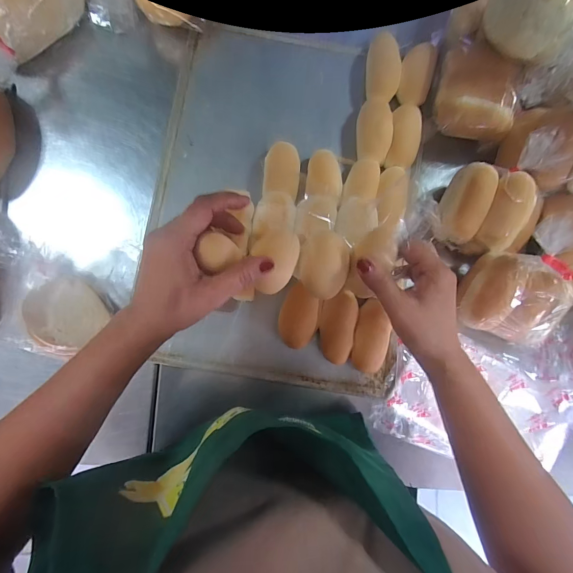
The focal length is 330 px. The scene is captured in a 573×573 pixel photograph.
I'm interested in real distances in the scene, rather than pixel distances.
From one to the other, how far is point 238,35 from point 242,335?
1.285ft

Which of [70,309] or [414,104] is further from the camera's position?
[414,104]

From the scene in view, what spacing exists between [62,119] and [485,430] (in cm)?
58.7

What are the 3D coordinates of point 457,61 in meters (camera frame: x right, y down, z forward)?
(0.202, -0.266, 0.395)

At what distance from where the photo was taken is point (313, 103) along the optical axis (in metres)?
0.443

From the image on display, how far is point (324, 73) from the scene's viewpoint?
17.45 inches

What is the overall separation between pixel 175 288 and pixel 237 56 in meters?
0.348

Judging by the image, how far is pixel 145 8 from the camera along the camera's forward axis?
0.406 meters

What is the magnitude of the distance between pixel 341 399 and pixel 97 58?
54.2 cm

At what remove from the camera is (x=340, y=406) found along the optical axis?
1.329ft

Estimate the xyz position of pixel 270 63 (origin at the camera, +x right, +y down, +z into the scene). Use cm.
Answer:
(-2.1, -29.1, 43.7)

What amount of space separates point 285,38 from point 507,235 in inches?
14.89

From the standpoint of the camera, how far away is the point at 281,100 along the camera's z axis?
0.439 m

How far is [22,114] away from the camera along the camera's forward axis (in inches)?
16.67

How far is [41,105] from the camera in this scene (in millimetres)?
432

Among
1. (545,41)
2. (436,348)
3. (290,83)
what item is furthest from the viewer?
(290,83)

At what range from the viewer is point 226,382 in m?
0.494

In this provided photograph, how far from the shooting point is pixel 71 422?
24.8cm

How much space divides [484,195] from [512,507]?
0.974 ft

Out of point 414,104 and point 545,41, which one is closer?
point 545,41

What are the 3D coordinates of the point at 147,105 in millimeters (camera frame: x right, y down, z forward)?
(-183, -238, 440)

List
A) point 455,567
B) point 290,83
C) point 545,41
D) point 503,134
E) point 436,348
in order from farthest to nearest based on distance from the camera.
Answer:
point 290,83
point 503,134
point 545,41
point 436,348
point 455,567

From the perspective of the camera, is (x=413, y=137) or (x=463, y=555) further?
(x=413, y=137)
